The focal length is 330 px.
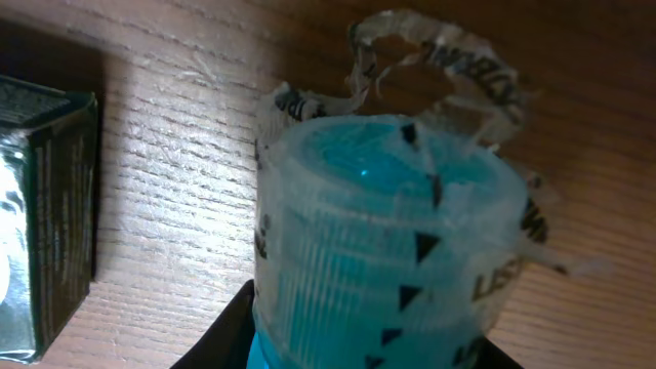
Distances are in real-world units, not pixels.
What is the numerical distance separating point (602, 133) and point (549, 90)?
2.2 centimetres

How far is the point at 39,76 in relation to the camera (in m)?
0.07

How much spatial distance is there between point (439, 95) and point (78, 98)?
0.272 ft

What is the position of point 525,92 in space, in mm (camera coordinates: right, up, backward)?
(49, 22, -81)

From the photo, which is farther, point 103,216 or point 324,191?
point 103,216

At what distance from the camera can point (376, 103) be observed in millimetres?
79

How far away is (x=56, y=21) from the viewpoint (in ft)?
0.23

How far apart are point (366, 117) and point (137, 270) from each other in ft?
0.27

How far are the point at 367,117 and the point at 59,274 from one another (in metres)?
0.08

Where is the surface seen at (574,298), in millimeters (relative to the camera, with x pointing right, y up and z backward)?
(91, -42, -120)

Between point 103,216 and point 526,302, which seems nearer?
point 103,216

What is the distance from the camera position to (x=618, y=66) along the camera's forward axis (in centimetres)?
8.0

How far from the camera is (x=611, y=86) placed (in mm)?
82

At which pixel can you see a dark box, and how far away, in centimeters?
(41, 216), 6.9 centimeters

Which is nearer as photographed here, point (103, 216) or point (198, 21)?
point (198, 21)

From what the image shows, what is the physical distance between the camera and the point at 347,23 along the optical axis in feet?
0.24

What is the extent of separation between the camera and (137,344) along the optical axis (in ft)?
0.39

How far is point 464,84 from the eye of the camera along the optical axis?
78 millimetres
